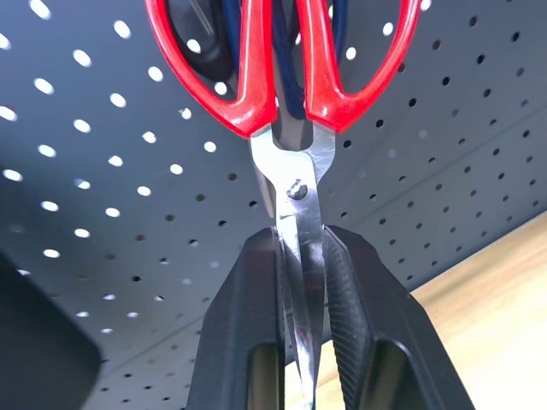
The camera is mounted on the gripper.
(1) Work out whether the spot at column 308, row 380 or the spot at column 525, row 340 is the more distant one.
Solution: the spot at column 525, row 340
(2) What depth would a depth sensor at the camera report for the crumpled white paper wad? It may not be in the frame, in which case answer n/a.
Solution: n/a
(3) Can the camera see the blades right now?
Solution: yes
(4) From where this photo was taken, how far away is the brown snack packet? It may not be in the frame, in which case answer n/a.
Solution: n/a
